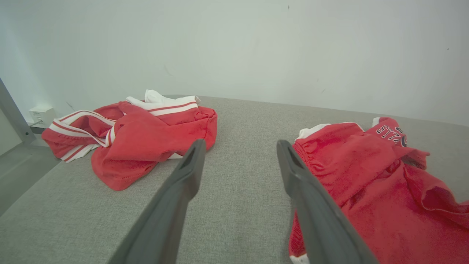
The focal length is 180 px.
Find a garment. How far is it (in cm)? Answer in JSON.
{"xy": [142, 133], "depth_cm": 23.3}
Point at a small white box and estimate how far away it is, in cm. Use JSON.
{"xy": [43, 113], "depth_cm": 71.2}
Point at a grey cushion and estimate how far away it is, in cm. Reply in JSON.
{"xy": [66, 224], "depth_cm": 18.9}
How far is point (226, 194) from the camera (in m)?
0.225
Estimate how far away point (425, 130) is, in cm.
40.7
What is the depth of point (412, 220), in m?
0.196
